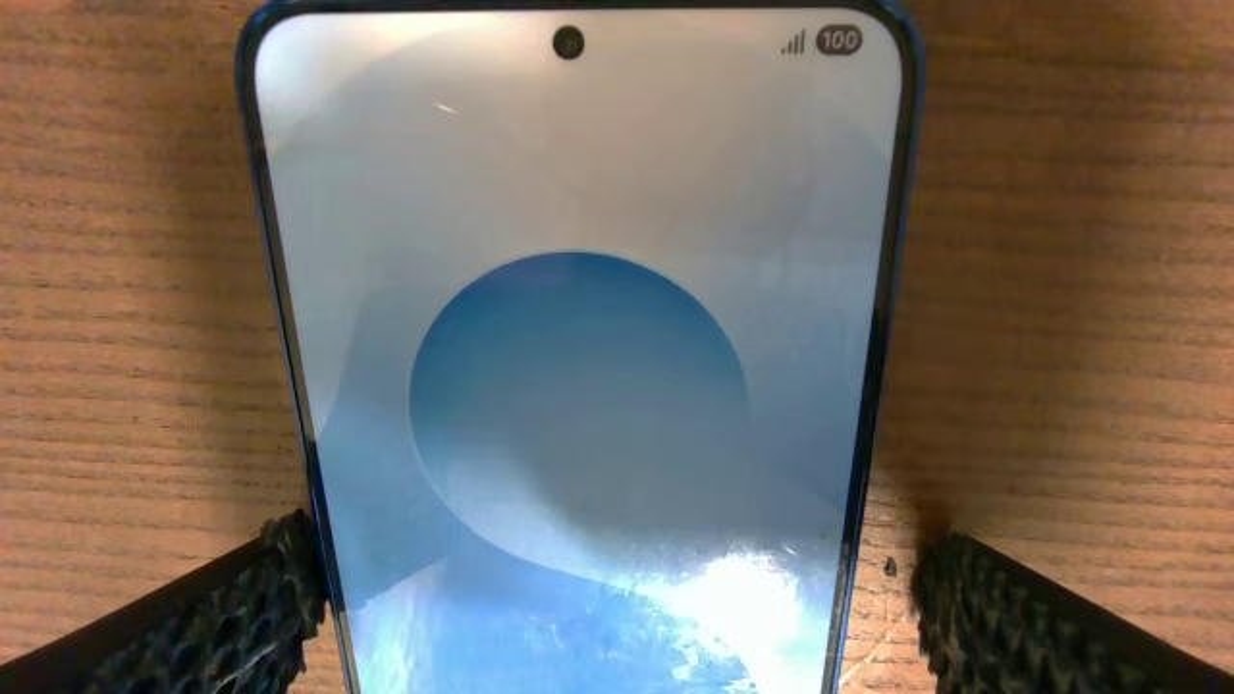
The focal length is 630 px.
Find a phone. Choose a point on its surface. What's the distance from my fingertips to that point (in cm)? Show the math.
Where the fingertips would meet: at (615, 569), depth ≈ 9.5 cm
Phone: at (585, 186), depth ≈ 7.0 cm
Ahead = object depth - fingertip depth = 7.0 - 9.5 = -2.5 cm
Right of the fingertips ≈ -0.3 cm
Down from the fingertips ≈ -5.2 cm
Total distance = √(ahead² + right² + down²) = √((-2.5)² + (-0.3)² + (-5.2)²) = 5.8 cm
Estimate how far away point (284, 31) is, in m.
0.067
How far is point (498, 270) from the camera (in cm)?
7.4
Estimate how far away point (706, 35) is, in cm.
6.5
